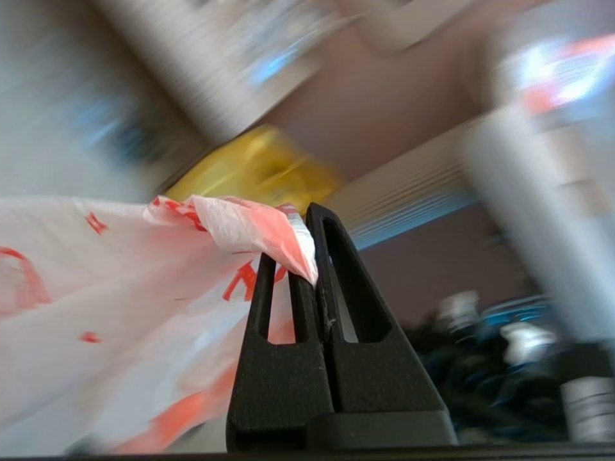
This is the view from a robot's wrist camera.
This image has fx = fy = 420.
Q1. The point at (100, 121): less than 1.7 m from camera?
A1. Yes

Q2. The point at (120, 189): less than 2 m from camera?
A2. Yes

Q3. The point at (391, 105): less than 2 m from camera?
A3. Yes

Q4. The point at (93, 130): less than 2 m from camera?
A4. Yes

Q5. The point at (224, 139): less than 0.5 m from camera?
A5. No

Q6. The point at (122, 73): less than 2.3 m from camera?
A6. Yes

